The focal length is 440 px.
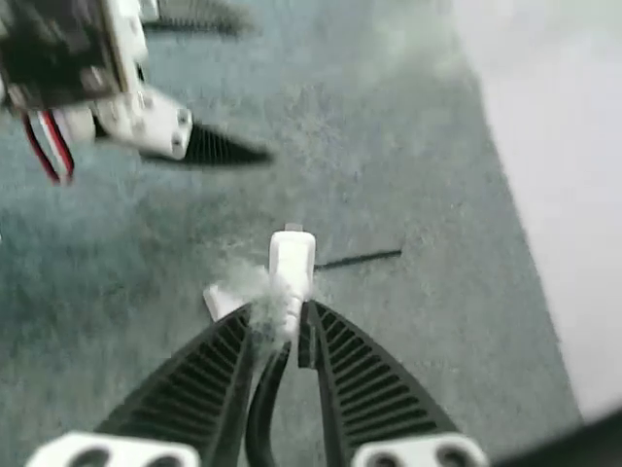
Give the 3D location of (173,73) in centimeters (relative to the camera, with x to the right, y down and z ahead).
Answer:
(-12.3, -13.4, 36.7)

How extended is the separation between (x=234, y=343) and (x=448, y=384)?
13.75 inches

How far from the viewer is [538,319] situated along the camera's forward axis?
0.477 metres

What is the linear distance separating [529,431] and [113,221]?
0.428 metres

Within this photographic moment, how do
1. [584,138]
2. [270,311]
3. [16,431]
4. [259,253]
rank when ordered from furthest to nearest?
1. [584,138]
2. [259,253]
3. [16,431]
4. [270,311]

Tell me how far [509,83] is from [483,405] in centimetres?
37.0

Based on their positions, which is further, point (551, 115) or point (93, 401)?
point (551, 115)

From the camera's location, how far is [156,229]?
1.092 ft

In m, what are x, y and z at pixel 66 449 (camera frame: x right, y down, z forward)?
(-0.040, 0.034, 0.069)

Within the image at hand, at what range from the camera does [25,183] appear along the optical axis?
306mm

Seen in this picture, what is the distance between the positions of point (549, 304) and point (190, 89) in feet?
1.472

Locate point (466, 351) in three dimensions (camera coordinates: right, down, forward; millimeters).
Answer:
(141, 114, 425)

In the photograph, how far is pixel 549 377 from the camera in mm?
463

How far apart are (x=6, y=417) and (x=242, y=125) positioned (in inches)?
10.60

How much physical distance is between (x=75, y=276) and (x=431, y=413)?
0.291 meters

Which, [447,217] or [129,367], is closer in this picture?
[129,367]

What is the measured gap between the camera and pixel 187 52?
14.85 inches

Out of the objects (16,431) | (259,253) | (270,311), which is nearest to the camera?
(270,311)

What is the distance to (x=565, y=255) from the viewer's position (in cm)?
51.5

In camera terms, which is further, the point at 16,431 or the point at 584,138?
the point at 584,138

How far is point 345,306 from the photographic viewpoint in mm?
381

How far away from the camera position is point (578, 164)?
0.495m

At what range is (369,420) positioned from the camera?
0.274 ft
